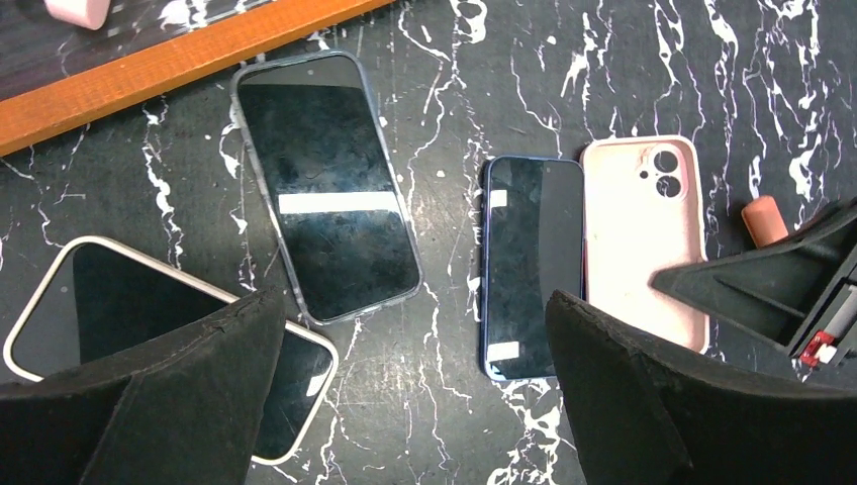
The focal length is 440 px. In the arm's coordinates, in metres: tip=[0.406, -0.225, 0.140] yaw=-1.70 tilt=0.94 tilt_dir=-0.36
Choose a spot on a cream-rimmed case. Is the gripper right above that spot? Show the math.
Cream-rimmed case: at (152, 313)
Spot straight below the gripper: (360, 282)
Offset right in the image: about -0.108 m
Offset up in the image: about -0.014 m
Image right, in the arm's axes = (cos(yaw), sin(yaw)) = (cos(-1.70), sin(-1.70)) = (-0.129, -0.992)
Image up, in the arm's axes = (-sin(yaw), cos(yaw)) = (0.992, -0.129)
Move = offset right * image right + offset up * image up = -0.108 * (-0.129, -0.992) + (-0.014) * (0.992, -0.129) = (0.000, 0.109) m
Target = tip + move = (0.406, -0.225) + (0.000, 0.109) = (0.406, -0.116) m
Length of the move = sqrt(0.000^2 + 0.109^2) = 0.109 m
Lined up (within 0.02 m)? 0.109 >= 0.02, so no
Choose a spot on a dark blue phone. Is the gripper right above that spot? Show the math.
Dark blue phone: at (531, 263)
Spot straight below the gripper: (360, 282)
Offset right in the image: about 0.115 m
Offset up in the image: about 0.011 m
Image right, in the arm's axes = (cos(yaw), sin(yaw)) = (cos(-1.70), sin(-1.70)) = (-0.129, -0.992)
Image up, in the arm's axes = (-sin(yaw), cos(yaw)) = (0.992, -0.129)
Move = offset right * image right + offset up * image up = 0.115 * (-0.129, -0.992) + 0.011 * (0.992, -0.129) = (-0.004, -0.115) m
Target = tip + move = (0.406, -0.225) + (-0.004, -0.115) = (0.402, -0.340) m
Length of the move = sqrt((-0.004)^2 + (-0.115)^2) = 0.115 m
Lined up (within 0.02 m)? 0.115 >= 0.02, so no
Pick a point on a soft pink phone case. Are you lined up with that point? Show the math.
Soft pink phone case: at (642, 237)
Spot straight below the gripper: (360, 282)
Offset right in the image: about 0.206 m
Offset up in the image: about 0.029 m
Image right, in the arm's axes = (cos(yaw), sin(yaw)) = (cos(-1.70), sin(-1.70)) = (-0.129, -0.992)
Image up, in the arm's axes = (-sin(yaw), cos(yaw)) = (0.992, -0.129)
Move = offset right * image right + offset up * image up = 0.206 * (-0.129, -0.992) + 0.029 * (0.992, -0.129) = (0.002, -0.208) m
Target = tip + move = (0.406, -0.225) + (0.002, -0.208) = (0.408, -0.433) m
Length of the move = sqrt(0.002^2 + (-0.208)^2) = 0.208 m
Lined up (within 0.02 m)? 0.208 >= 0.02, so no
